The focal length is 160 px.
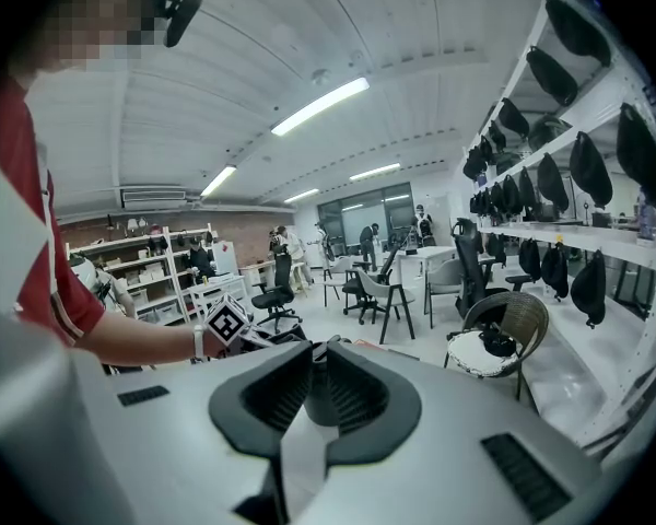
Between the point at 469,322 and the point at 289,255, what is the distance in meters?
2.169

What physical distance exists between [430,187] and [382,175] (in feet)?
4.673

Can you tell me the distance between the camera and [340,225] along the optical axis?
4850 mm

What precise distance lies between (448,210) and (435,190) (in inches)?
26.19

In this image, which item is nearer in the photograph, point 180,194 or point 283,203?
point 180,194

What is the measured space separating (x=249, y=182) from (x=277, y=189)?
973mm

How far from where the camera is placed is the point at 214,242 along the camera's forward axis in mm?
3596

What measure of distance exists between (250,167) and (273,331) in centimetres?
319.7

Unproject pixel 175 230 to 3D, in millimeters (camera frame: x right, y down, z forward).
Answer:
(-3566, -755, 2969)

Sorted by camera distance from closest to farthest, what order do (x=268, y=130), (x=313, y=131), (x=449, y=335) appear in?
(x=449, y=335) → (x=268, y=130) → (x=313, y=131)

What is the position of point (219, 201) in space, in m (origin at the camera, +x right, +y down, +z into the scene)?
(-2.934, -1.646, 3.805)

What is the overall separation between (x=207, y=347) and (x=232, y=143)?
2980 millimetres

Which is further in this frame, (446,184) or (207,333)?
(446,184)

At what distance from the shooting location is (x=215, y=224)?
381.4 cm

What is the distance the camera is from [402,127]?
7.571ft

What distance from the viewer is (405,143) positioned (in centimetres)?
280.0

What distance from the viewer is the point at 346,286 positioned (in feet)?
7.253

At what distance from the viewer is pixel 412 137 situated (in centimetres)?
264.3

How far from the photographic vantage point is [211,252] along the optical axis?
3.376 metres

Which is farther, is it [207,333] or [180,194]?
[180,194]

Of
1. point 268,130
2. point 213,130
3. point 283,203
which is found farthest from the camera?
point 283,203

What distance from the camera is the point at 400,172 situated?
4224mm

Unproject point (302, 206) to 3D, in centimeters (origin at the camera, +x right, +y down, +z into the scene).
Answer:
(-81.3, -179.8, 505.0)
